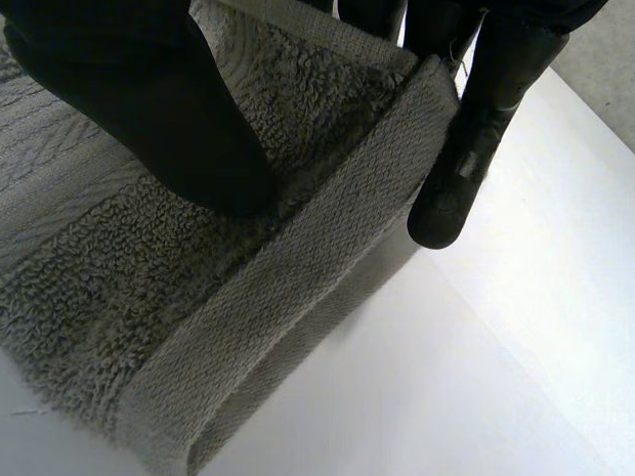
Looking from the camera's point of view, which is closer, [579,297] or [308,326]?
[308,326]

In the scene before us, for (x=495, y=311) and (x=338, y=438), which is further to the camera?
(x=495, y=311)

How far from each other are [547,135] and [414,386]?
0.342 m

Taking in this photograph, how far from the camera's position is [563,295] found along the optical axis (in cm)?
25.5

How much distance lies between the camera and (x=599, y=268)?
0.304m

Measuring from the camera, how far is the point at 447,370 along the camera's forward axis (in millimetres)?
173

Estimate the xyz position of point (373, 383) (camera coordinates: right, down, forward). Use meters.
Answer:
(0.021, 0.054, 0.151)

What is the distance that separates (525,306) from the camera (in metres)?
0.228

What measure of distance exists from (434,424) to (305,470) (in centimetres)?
5.9

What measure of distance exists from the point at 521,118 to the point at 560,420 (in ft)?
0.949

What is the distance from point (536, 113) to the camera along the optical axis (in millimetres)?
419

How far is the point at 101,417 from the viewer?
109 millimetres

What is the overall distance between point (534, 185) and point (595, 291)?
8.8 cm

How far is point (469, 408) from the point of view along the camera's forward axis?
16.8 centimetres

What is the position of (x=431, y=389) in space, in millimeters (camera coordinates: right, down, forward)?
(46, 61, 163)

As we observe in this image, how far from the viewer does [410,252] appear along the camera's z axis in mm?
199

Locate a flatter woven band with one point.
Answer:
(325, 251)

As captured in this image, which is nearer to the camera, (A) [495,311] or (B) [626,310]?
(A) [495,311]
